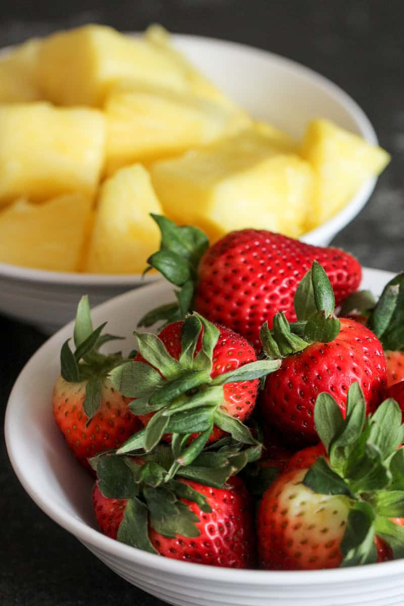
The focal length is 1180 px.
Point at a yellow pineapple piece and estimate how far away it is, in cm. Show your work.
Pixel: (236, 187)
Edges: (154, 184), (311, 189)
Size in pixels = √((311 − 154)² + (189 − 184)²) = 157 px
Physical size ≈ 5.3 cm
Distance from the camera = focal length × physical size / size in pixels = 1180 × 5.3 / 157 = 39.8 cm
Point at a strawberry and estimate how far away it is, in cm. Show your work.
Pixel: (241, 275)
Edges: (150, 267), (359, 276)
Size in pixels = √((359 − 150)² + (276 − 267)²) = 209 px
Physical size ≈ 5.3 cm
Distance from the camera = focal length × physical size / size in pixels = 1180 × 5.3 / 209 = 29.9 cm
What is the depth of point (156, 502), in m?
0.259
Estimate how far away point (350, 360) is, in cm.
26.9
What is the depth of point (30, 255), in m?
0.391
